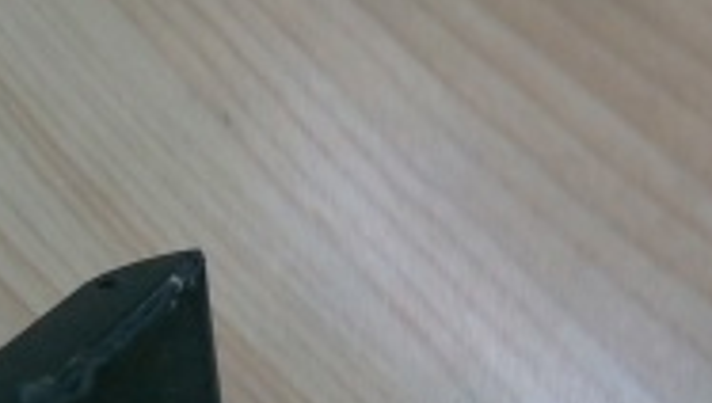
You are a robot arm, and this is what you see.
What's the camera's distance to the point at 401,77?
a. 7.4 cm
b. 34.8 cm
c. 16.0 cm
c
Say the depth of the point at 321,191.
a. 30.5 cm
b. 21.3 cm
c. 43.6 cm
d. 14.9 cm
d
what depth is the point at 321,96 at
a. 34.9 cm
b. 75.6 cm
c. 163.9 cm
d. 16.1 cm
d
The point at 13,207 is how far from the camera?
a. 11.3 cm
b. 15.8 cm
b
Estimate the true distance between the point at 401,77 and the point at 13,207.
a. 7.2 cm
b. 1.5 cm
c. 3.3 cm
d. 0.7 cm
a
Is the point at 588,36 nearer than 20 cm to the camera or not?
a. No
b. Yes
b
